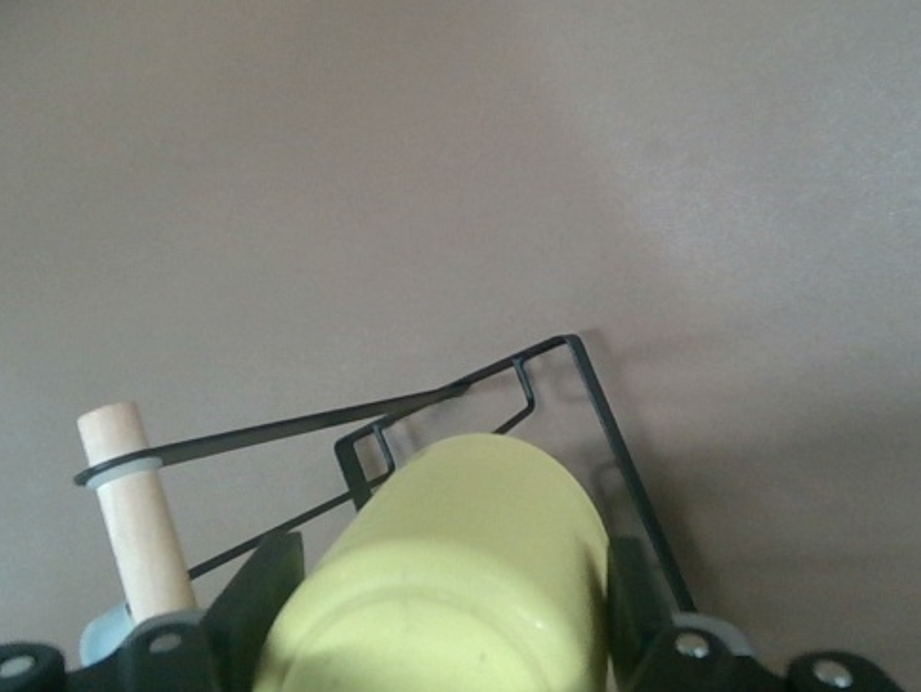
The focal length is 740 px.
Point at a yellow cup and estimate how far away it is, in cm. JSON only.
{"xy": [449, 603], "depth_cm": 11.6}
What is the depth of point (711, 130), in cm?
28.6
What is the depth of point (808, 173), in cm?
27.1
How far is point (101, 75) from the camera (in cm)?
43.4
